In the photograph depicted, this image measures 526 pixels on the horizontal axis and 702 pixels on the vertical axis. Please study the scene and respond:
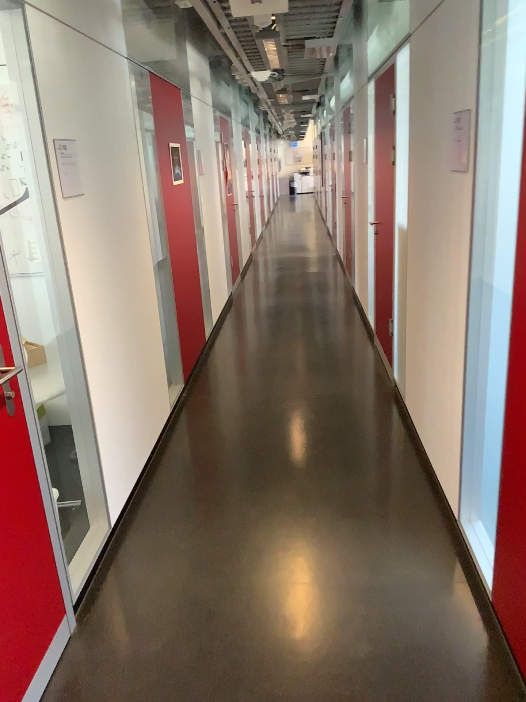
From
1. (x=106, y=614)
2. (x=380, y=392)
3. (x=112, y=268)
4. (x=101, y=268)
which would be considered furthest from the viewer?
(x=380, y=392)

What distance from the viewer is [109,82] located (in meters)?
2.77

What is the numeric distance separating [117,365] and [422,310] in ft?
4.98

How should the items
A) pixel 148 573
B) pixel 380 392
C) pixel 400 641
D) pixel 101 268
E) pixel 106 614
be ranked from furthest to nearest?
1. pixel 380 392
2. pixel 101 268
3. pixel 148 573
4. pixel 106 614
5. pixel 400 641

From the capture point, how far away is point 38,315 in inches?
92.4

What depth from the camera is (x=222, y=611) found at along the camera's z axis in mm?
2146

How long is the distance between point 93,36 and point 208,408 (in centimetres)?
231

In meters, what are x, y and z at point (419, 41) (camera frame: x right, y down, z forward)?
(0.76, -1.47, 2.83)

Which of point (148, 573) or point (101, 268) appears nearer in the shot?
point (148, 573)

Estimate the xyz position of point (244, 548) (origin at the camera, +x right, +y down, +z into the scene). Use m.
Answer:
(-0.08, 0.88, 2.49)

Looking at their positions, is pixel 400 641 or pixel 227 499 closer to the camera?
pixel 400 641

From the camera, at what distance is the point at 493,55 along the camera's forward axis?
6.31ft

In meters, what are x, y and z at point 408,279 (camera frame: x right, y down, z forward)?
(0.81, -0.35, 3.22)

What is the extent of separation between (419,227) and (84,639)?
2.34 m

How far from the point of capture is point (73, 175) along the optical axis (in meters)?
2.25

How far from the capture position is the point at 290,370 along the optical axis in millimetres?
4551

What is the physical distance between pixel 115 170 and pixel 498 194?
1.76 meters

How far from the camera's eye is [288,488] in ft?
9.62

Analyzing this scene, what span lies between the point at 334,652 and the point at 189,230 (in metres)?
3.44

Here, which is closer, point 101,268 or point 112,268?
point 101,268

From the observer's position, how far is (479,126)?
1.99m

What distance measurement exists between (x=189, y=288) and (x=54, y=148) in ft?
8.37

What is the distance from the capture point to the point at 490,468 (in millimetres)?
2174
